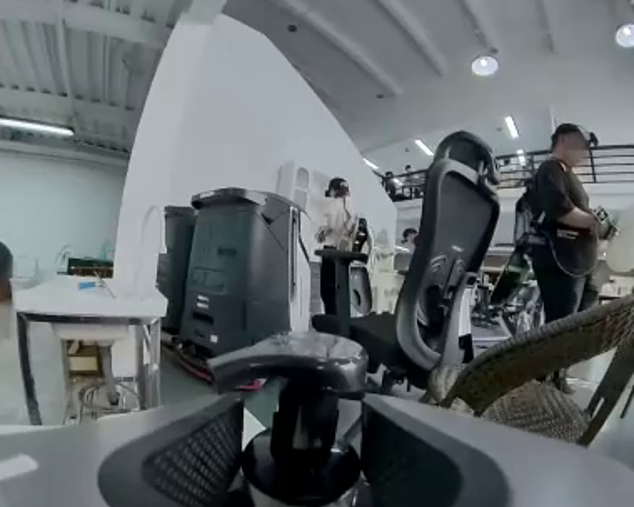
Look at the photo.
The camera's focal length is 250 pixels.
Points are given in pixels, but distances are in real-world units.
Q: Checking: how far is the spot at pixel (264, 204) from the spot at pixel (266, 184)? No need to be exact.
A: 5 feet
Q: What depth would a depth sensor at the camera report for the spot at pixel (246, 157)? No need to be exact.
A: 8 feet
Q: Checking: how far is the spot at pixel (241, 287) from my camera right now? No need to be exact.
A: 4 feet
